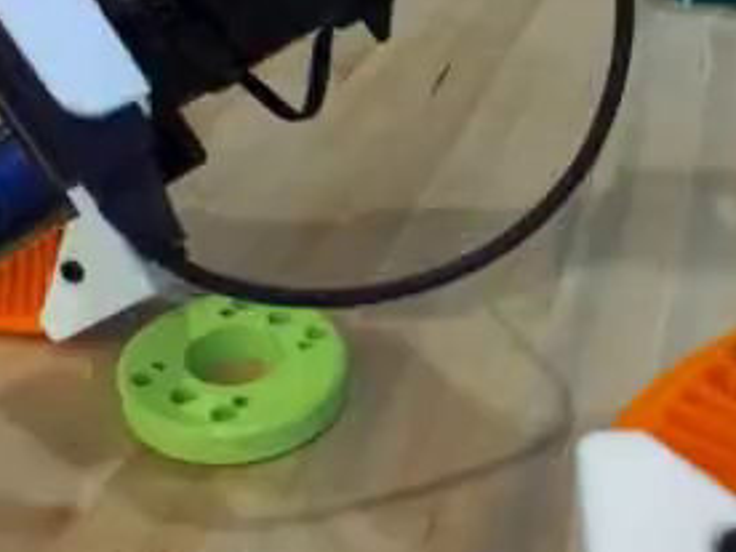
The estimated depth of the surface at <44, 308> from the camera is 426 millimeters.
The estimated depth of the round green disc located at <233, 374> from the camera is 420 millimeters.
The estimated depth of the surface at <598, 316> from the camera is 452 millimeters.
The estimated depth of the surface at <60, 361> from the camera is 434 millimeters.
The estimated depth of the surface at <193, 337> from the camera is 415 millimeters.
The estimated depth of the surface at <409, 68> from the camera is 682 millimeters.
